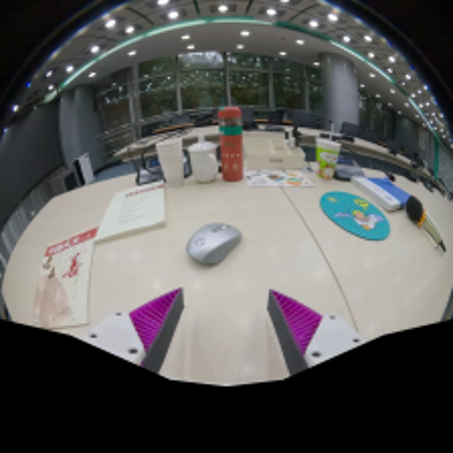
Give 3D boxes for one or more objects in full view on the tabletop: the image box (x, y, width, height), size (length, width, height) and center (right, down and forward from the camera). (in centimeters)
- silver computer mouse: [186, 222, 55, 43]; [8.5, 5.1, 3.5]; [-1.9, 2.9, 28.3] cm

